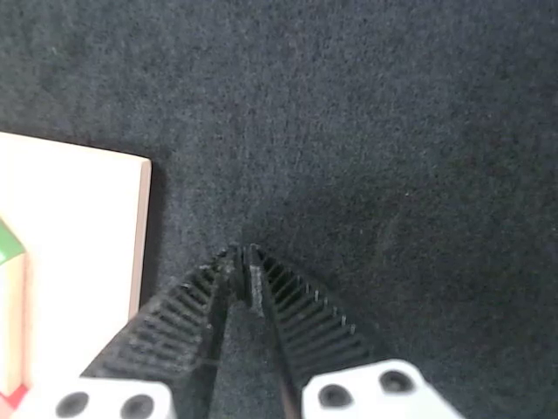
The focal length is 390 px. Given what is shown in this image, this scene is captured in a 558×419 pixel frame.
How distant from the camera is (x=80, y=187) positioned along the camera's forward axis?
4.66 inches

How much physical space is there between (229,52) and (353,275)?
76 mm

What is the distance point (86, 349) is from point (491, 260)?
0.431 ft

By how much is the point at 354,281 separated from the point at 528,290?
54 mm

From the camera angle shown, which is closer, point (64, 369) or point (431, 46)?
point (431, 46)

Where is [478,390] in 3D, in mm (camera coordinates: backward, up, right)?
(-130, -62, 67)

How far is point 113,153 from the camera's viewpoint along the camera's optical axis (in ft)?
0.378

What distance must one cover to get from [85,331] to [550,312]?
0.485 feet

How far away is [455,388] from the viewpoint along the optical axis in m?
0.130

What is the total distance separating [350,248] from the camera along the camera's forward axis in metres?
0.122

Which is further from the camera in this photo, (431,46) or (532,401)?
(532,401)

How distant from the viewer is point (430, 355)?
128 millimetres

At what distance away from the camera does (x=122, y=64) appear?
0.114m

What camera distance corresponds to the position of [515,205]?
117 mm

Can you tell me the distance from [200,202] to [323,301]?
0.048 meters

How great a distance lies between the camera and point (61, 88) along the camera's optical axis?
0.116 meters

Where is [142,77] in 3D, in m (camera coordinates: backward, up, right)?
(-0.114, 0.036, -0.038)

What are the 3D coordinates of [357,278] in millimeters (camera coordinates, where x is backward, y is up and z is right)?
(-124, -23, 26)

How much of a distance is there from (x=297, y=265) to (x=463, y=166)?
2.24 inches

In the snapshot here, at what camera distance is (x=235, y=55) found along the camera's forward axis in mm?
112
